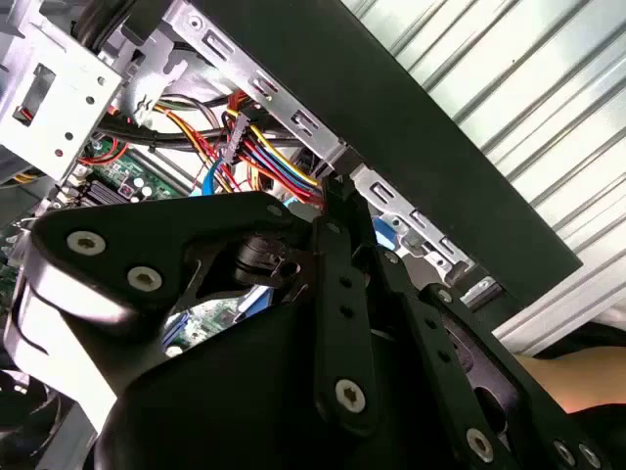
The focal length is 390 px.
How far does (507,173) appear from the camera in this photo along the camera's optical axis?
1.180ft

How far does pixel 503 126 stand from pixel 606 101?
0.09 metres

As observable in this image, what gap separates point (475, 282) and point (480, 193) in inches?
2.11

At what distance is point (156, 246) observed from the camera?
0.08 meters

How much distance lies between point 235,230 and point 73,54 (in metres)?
0.12

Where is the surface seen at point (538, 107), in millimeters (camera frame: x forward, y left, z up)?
(330, -195, 109)

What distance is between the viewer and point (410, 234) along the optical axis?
209 mm

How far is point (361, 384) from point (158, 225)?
53 millimetres

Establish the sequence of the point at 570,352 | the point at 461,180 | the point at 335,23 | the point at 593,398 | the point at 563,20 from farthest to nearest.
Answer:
the point at 570,352, the point at 593,398, the point at 563,20, the point at 461,180, the point at 335,23

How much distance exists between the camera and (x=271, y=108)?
160mm

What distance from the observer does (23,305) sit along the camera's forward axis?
0.240 ft

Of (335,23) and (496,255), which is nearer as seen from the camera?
(335,23)

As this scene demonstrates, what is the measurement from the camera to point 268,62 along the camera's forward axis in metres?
0.15

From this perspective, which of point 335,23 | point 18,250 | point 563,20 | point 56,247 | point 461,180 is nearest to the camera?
point 56,247

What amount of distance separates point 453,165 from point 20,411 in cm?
41.1

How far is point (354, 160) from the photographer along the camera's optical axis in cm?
17.3

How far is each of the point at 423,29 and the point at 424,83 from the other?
0.134 feet

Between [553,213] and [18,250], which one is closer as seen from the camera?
[18,250]

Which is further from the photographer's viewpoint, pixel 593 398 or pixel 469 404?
pixel 593 398

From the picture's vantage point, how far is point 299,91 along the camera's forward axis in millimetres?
154

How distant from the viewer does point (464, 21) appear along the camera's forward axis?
29.7cm

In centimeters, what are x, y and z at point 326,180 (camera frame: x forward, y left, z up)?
(16.1, -0.6, 2.2)

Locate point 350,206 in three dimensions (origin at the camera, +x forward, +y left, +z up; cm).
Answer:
(15.1, -1.5, 1.1)
